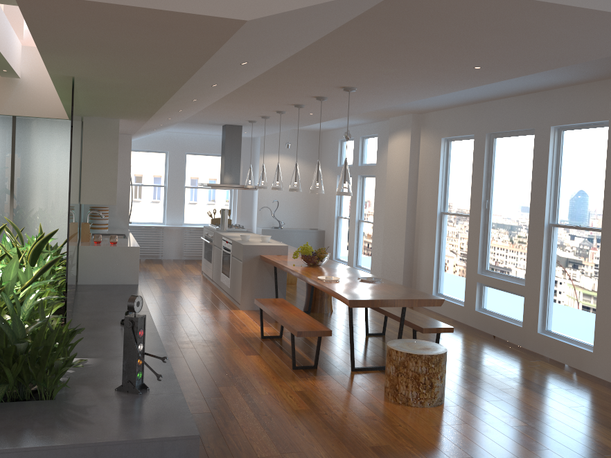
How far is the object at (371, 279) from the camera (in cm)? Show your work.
Edge pixels: (359, 278), (381, 280)
True span ~ 22.0 cm
Span in pixels = sqrt((381 - 359)**2 + (280 - 278)**2) = 22 px
Focal length ~ 610 px
Depth = focal length * true span / span in pixels = 610 * 22.0 / 22 = 610.0 cm
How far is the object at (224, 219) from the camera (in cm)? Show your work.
Edge pixels: (225, 208), (224, 231)
True span ~ 35.0 cm
Span in pixels = sqrt((225 - 224)**2 + (231 - 208)**2) = 23 px
Depth = focal length * true span / span in pixels = 610 * 35.0 / 23 = 928.3 cm
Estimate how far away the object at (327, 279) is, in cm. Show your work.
Edge pixels: (317, 278), (339, 279)
True span ~ 21.7 cm
Span in pixels = sqrt((339 - 317)**2 + (279 - 278)**2) = 22 px
Depth = focal length * true span / span in pixels = 610 * 21.7 / 22 = 601.7 cm
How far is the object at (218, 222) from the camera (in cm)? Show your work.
Edge pixels: (210, 222), (231, 221)
True span ~ 36.3 cm
Span in pixels = sqrt((231 - 210)**2 + (222 - 221)**2) = 21 px
Depth = focal length * true span / span in pixels = 610 * 36.3 / 21 = 1054.4 cm
